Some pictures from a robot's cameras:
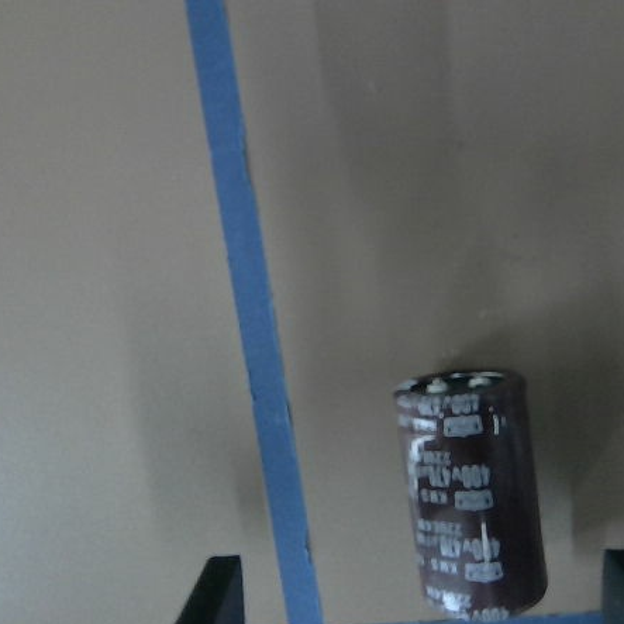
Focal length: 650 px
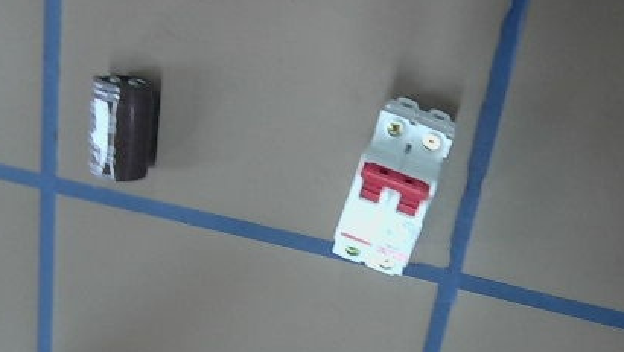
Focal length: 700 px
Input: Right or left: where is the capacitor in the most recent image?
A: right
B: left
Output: B
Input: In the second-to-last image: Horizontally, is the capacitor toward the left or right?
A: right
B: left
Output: A
